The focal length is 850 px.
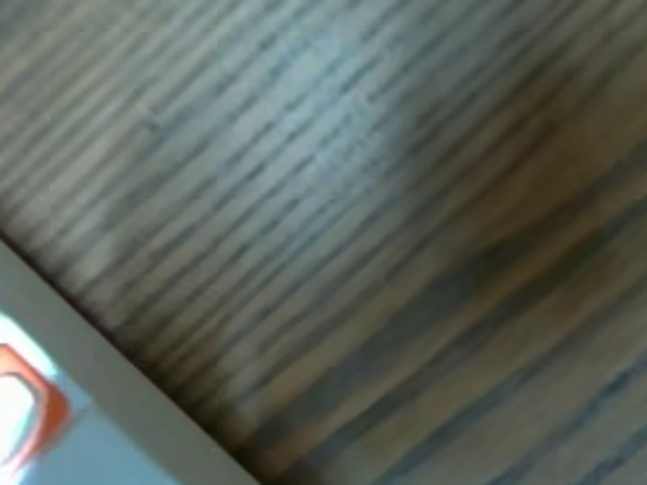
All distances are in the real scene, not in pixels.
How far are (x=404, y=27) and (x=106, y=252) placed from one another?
0.209 ft

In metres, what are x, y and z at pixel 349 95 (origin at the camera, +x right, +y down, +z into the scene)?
(0.005, -0.024, 0.138)

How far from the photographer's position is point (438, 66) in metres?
0.135

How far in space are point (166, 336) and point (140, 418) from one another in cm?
1.6

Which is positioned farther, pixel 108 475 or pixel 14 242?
pixel 14 242

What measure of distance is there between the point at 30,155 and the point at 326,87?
0.053 m

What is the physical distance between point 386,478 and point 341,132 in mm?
59

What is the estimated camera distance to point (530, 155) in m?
0.135

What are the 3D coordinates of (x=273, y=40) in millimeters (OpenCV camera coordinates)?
(-8, -34, 139)

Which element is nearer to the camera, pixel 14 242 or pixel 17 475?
pixel 17 475

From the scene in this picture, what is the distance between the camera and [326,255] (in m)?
0.143

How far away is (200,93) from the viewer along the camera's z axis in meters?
0.142

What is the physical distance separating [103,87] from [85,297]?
36mm

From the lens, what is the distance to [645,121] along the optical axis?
131 mm

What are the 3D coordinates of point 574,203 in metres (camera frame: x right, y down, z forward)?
(0.041, -0.006, 0.135)

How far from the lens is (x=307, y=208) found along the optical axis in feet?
0.467

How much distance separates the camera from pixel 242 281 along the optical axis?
0.146 meters

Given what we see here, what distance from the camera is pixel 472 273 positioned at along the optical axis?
0.139m

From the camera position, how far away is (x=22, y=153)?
0.490 feet

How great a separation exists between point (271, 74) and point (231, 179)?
0.062 feet
